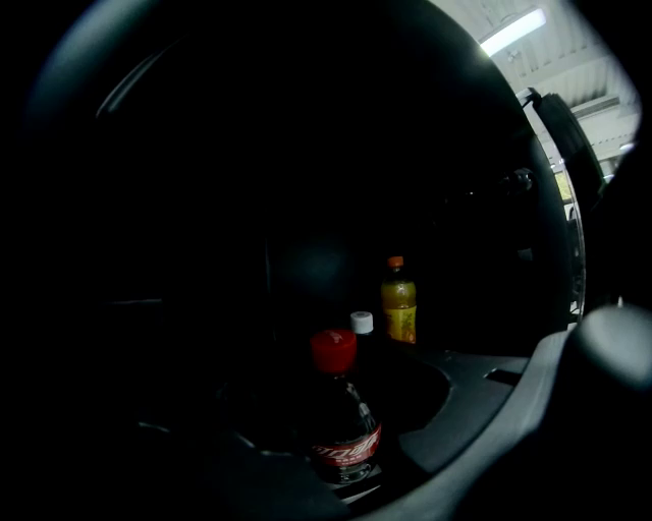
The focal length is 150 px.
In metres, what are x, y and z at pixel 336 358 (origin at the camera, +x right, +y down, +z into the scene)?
(0.005, 0.058, 0.079)

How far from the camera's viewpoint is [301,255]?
291mm

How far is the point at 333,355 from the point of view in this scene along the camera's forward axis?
7.9 cm

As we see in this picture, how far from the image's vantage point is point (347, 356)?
0.264ft

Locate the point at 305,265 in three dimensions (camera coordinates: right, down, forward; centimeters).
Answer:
(-4.4, 1.4, 29.2)

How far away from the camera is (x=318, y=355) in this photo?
0.270 feet

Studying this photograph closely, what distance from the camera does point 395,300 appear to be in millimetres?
237

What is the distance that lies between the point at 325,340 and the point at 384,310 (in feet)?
0.63

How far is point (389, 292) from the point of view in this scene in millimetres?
243

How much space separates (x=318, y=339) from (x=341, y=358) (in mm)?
19

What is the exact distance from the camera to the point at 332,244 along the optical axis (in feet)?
1.01

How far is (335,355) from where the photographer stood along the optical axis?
79mm

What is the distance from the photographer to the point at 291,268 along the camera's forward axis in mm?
284

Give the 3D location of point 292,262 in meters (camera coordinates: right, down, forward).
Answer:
(-0.066, 0.008, 0.286)
